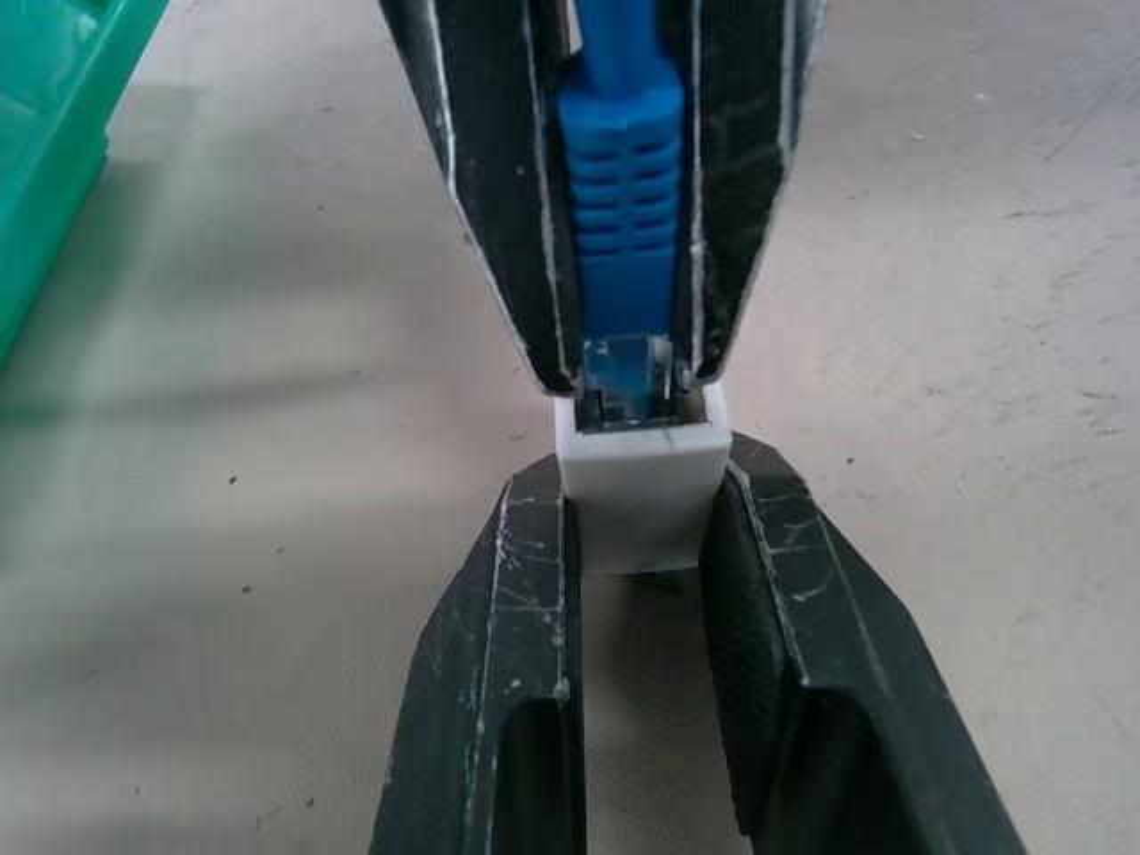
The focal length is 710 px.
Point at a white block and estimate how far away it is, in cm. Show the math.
Position in the image: (638, 488)
Endpoints: (565, 489), (721, 474)
Size in pixels = √((721 − 565)² + (489 − 474)²) = 157 px
Physical size ≈ 1.7 cm
Distance from the camera = focal length × physical size / size in pixels = 710 × 1.7 / 157 = 7.7 cm
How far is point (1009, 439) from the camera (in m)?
0.103
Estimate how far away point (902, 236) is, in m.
0.124
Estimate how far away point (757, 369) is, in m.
0.113
